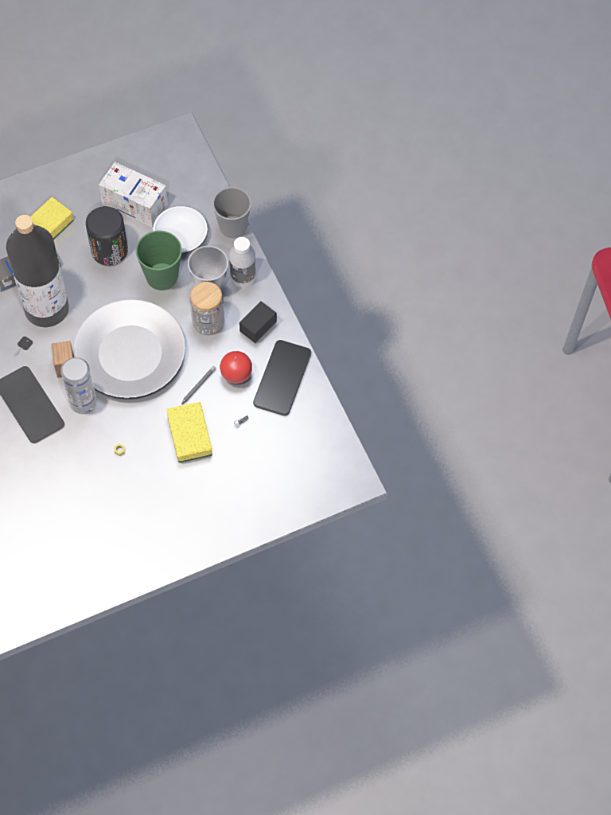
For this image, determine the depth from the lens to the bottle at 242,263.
It's about 3.04m away.
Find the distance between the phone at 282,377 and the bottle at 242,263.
About 0.24m apart.
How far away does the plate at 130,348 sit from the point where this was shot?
The camera is 3.06m from the plate at 130,348.
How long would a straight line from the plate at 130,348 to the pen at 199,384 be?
Just about 0.16m.
